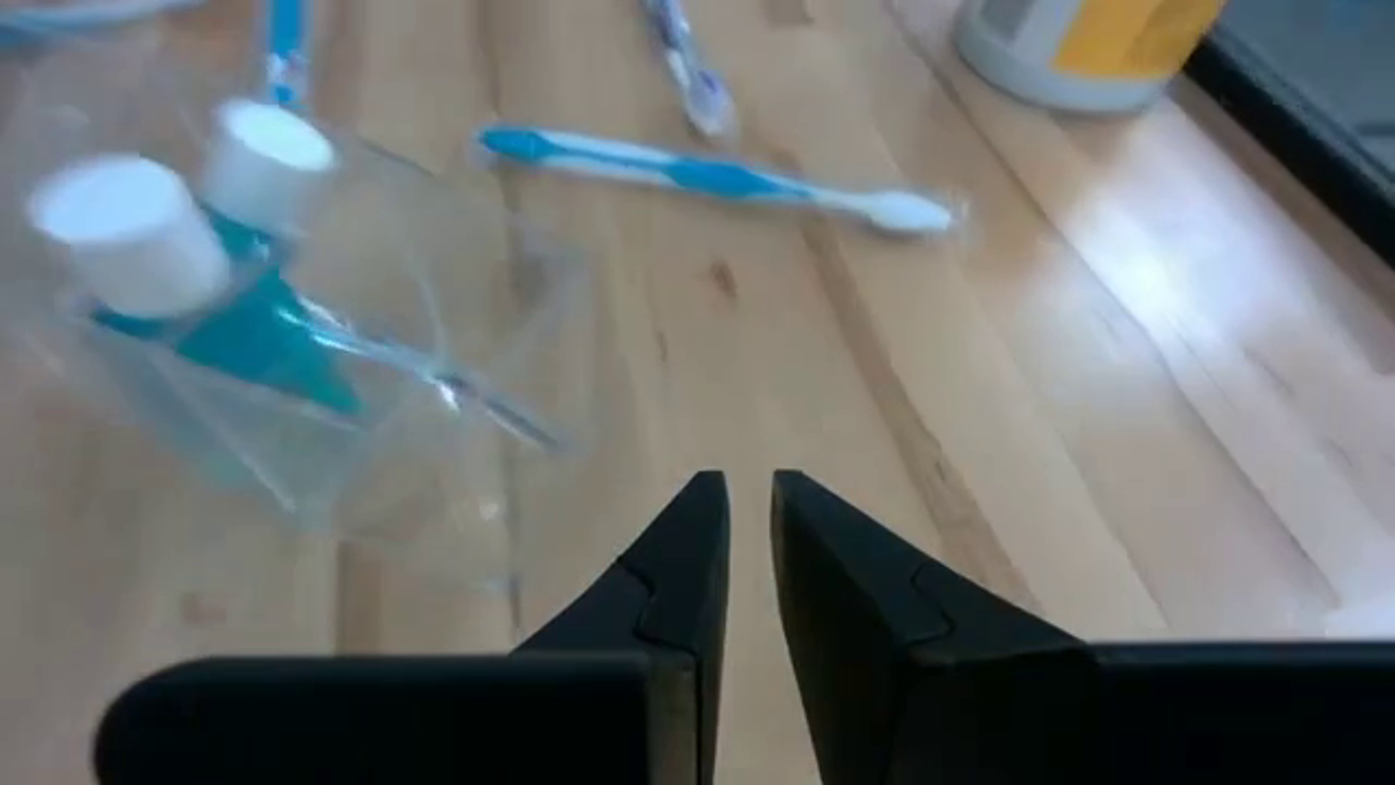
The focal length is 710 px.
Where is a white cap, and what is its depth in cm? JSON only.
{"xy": [127, 247], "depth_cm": 12.2}
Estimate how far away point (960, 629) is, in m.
0.060
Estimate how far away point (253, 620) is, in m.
0.178
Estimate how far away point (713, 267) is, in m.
0.260
